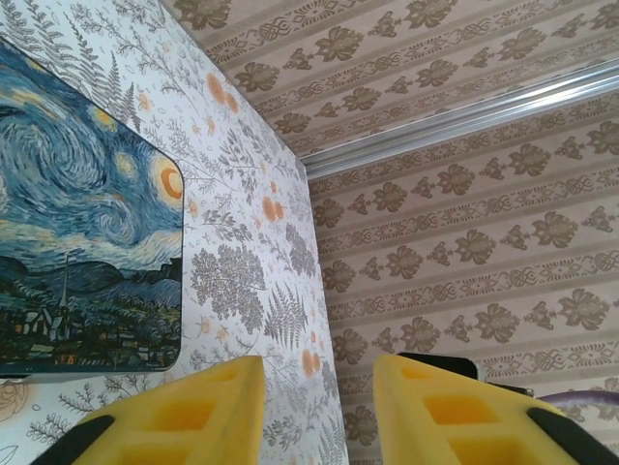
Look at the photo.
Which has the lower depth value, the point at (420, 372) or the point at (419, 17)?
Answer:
the point at (420, 372)
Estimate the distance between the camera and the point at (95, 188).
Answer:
roughly 17.7 cm
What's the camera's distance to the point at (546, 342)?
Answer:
roughly 62.4 cm
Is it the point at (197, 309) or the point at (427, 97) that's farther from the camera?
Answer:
the point at (427, 97)
